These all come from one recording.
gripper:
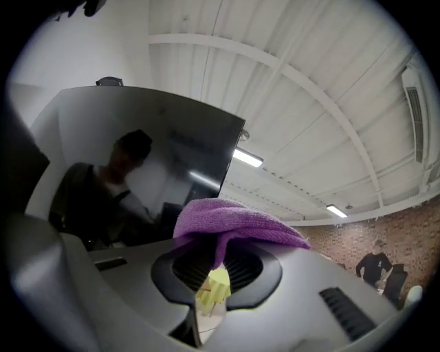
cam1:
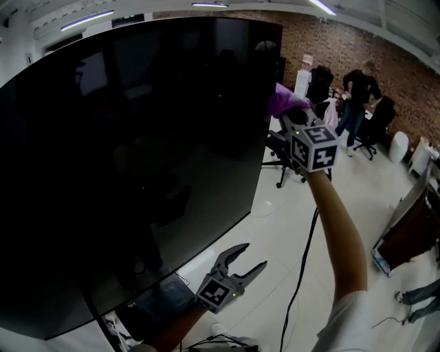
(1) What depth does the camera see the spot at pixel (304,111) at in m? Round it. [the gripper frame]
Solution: 1.0
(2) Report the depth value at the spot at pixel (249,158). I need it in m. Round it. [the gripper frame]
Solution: 1.5
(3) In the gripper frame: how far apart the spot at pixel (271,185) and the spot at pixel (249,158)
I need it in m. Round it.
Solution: 1.6
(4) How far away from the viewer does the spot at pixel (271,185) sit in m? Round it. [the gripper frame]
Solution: 2.7
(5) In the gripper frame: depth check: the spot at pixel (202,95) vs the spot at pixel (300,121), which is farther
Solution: spot at pixel (202,95)
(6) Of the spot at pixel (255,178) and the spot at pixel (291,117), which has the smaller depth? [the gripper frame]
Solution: spot at pixel (291,117)
